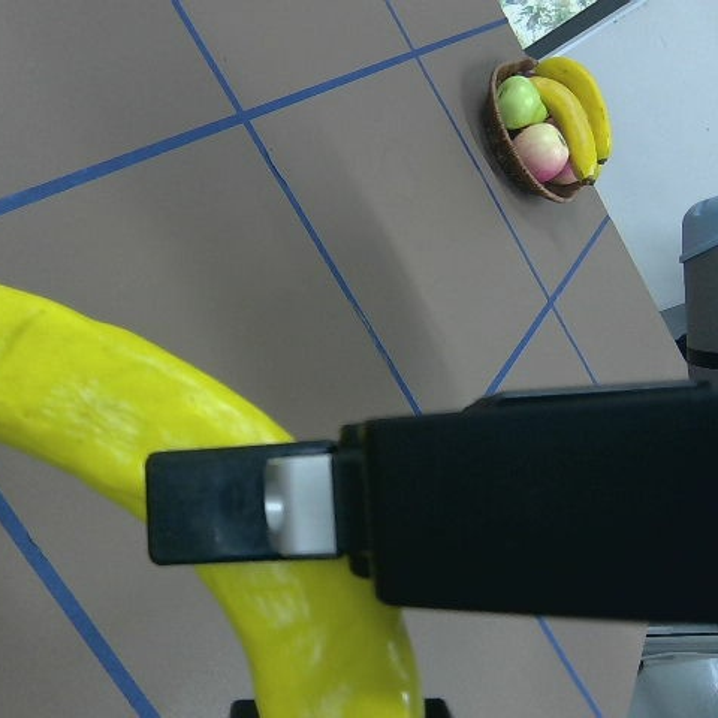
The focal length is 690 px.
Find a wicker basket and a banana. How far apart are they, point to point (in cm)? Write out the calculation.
Wicker basket: pixel (557, 193), depth ≈ 104.1 cm
Banana: pixel (564, 71), depth ≈ 106.5 cm
Difference in the image plane ≈ 19.6 cm
Depth difference = 106.5 − 104.1 = 2.4 cm
Distance = √(difference in the image plane² + depth difference²) = √(19.6² + 2.4²) = 19.7 cm
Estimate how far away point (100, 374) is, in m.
0.14
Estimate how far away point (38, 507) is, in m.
0.43
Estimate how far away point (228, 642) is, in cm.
48.9
